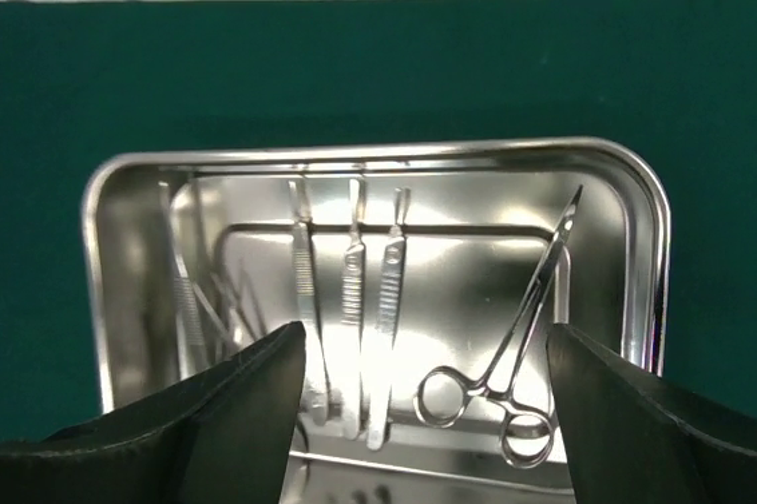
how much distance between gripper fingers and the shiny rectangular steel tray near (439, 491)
0.13 m
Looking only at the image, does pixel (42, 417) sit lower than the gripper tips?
yes
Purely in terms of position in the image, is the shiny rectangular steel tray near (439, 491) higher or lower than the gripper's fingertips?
lower
